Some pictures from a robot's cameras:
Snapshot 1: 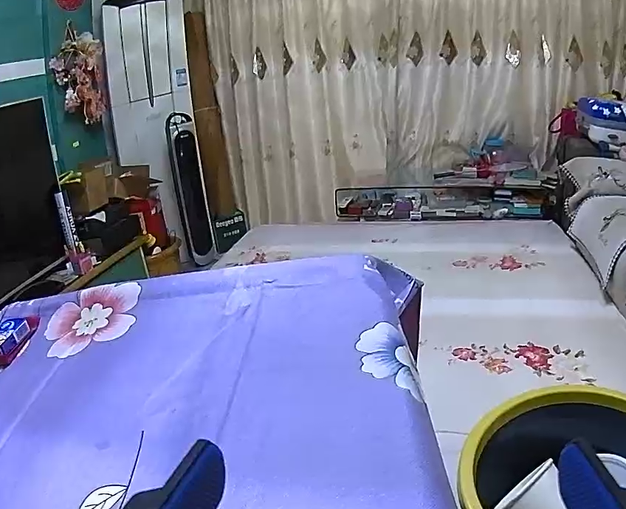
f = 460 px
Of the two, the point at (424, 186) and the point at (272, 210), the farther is the point at (272, 210).
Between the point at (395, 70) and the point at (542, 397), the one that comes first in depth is the point at (542, 397).
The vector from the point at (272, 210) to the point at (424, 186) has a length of 1.08 metres.
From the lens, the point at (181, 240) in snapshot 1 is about 2.78 metres away.
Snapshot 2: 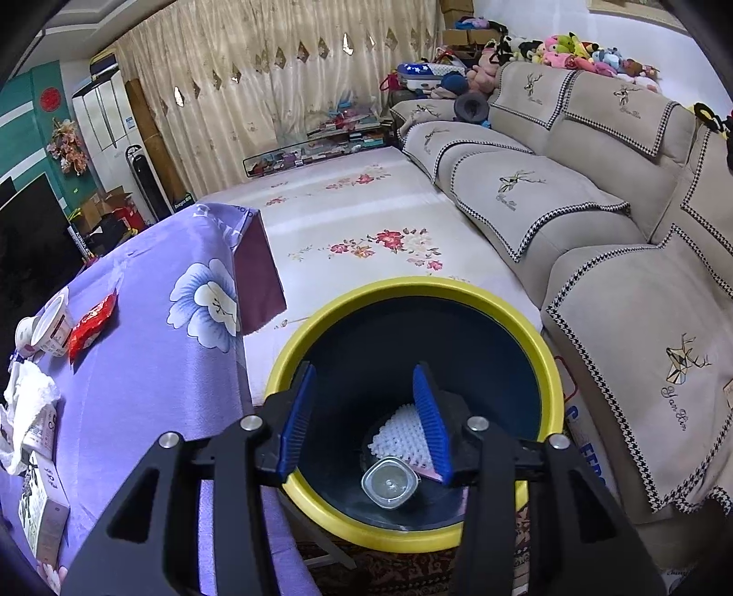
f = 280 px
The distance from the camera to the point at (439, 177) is 1.30 metres.
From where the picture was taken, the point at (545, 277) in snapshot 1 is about 1.69 metres away.
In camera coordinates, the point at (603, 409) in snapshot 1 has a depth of 0.37 metres.
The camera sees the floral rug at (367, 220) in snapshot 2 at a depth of 1.29 metres.
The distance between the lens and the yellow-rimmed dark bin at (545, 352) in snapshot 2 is 0.19 metres.
